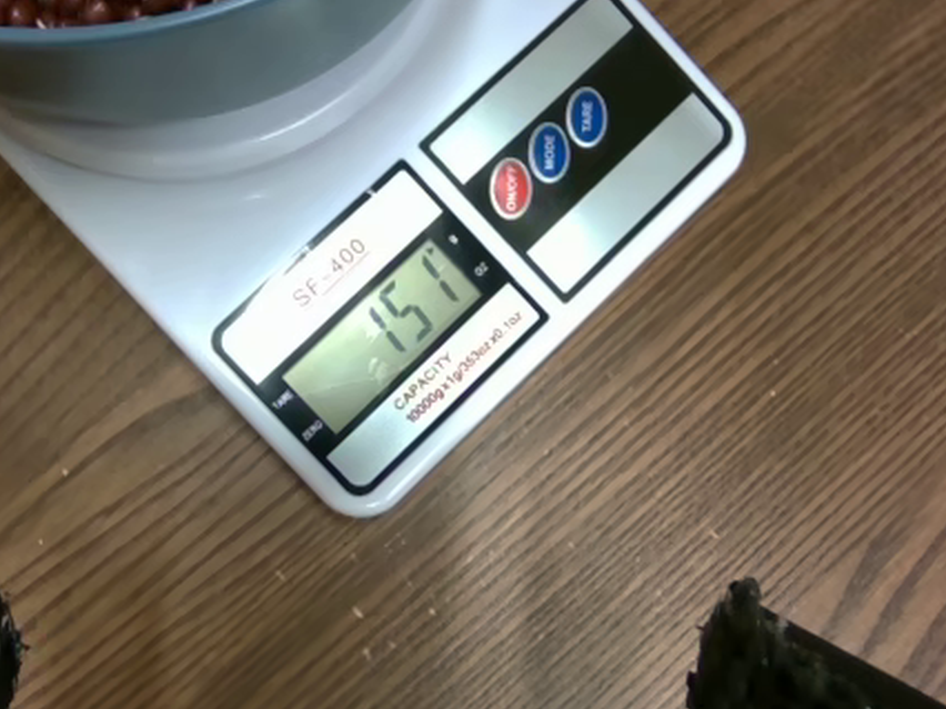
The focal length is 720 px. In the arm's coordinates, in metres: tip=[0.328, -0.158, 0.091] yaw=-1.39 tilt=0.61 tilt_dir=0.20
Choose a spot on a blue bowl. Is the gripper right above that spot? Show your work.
Blue bowl: at (196, 63)
Spot straight below the gripper: (368, 561)
Offset right in the picture ≈ -0.029 m
Offset up in the picture ≈ 0.089 m
Picture right, in the arm's axes = (cos(yaw), sin(yaw)) = (cos(-1.39), sin(-1.39)) = (0.180, -0.984)
Picture up, in the arm's axes = (-sin(yaw), cos(yaw)) = (0.984, 0.180)
Move = offset right · picture right + offset up · picture up = -0.029 · (0.180, -0.984) + 0.089 · (0.984, 0.180) = (0.082, 0.045) m
Goal = tip + move = (0.328, -0.158) + (0.082, 0.045) = (0.410, -0.113) m
Distance to move = √(0.082² + 0.045²) = 0.094 m
Lined up (within 0.02 m)? 0.094 ≥ 0.02, so no
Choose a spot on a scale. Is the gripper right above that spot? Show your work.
Scale: at (369, 234)
Spot straight below the gripper: (368, 561)
Offset right in the picture ≈ 0.000 m
Offset up in the picture ≈ 0.082 m
Picture right, in the arm's axes = (cos(yaw), sin(yaw)) = (cos(-1.39), sin(-1.39)) = (0.180, -0.984)
Picture up, in the arm's axes = (-sin(yaw), cos(yaw)) = (0.984, 0.180)
Move = offset right · picture right + offset up · picture up = 0.000 · (0.180, -0.984) + 0.082 · (0.984, 0.180) = (0.081, 0.015) m
Goal = tip + move = (0.328, -0.158) + (0.081, 0.015) = (0.409, -0.143) m
Distance to move = √(0.081² + 0.015²) = 0.082 m
Lined up (within 0.02 m)? 0.082 ≥ 0.02, so no
